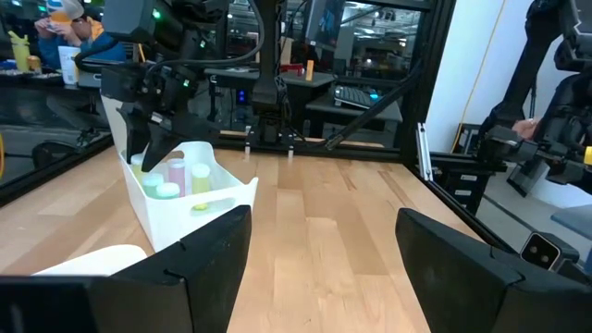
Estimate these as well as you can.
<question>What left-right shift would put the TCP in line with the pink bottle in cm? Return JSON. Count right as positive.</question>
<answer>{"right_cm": -20.1}</answer>
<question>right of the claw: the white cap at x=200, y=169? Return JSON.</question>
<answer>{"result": false}</answer>
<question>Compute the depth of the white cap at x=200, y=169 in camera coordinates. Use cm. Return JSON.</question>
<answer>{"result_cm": 43.7}</answer>
